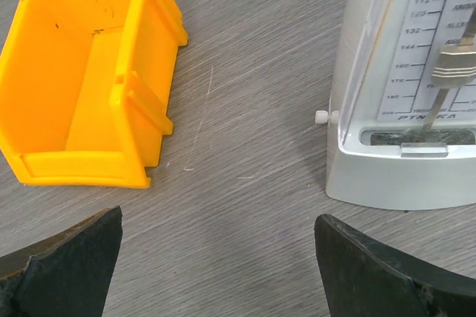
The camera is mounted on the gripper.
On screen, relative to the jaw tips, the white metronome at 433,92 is higher.
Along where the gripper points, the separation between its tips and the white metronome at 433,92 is 0.038 meters.
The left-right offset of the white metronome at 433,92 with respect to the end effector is 0.091 meters to the right.
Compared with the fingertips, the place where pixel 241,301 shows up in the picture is lower.
